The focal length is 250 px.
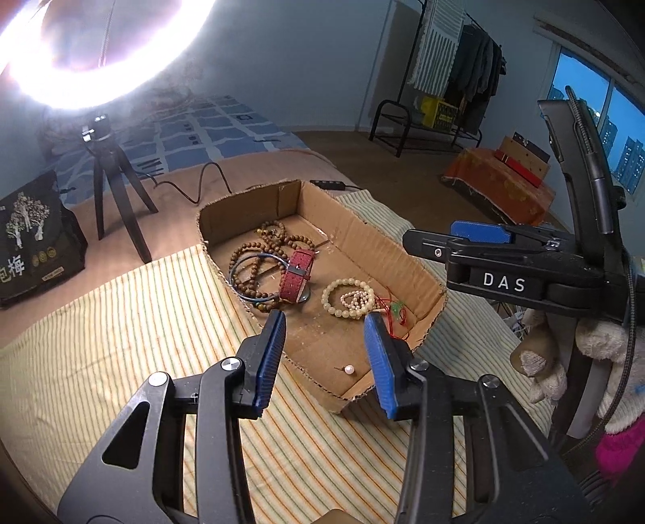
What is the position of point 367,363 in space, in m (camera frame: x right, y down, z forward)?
(0.045, 0.110, 0.231)

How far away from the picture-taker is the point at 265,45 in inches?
43.78

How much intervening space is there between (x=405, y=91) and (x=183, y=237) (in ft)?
7.37

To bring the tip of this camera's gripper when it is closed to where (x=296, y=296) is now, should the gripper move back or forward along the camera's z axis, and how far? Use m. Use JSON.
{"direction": "forward", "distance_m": 0.106}

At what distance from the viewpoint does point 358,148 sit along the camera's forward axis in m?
1.66

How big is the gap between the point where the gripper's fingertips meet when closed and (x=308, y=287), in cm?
15.8

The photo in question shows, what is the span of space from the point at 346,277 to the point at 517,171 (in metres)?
1.75

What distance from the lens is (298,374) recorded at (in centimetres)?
17.5

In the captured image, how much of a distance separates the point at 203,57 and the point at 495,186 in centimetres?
190.7

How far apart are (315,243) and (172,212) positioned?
247 mm

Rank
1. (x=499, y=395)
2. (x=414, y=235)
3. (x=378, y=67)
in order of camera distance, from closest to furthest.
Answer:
(x=499, y=395) < (x=414, y=235) < (x=378, y=67)

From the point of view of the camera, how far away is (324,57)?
136.6cm

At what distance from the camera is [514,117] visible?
1.84 m

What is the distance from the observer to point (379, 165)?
1.48 metres

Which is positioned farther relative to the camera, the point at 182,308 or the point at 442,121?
the point at 442,121

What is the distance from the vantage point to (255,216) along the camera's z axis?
13.26 inches

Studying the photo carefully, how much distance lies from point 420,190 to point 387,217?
1061 mm

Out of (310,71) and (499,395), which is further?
(310,71)

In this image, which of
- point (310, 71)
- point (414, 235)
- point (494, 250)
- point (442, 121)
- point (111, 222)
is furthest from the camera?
point (442, 121)

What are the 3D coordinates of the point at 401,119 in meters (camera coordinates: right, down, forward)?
(0.623, -1.081, 1.703)

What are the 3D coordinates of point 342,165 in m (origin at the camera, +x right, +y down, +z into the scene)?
(0.114, -0.517, 1.376)

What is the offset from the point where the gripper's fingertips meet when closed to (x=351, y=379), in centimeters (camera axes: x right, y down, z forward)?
(2.7, 8.5, 8.7)

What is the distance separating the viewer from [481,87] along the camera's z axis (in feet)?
4.79

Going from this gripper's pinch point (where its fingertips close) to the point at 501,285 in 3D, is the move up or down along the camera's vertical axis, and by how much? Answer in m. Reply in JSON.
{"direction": "up", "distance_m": 0.020}

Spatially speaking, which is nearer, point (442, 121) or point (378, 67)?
point (378, 67)

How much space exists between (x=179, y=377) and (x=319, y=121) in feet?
6.46

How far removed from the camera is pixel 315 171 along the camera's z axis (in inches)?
20.71
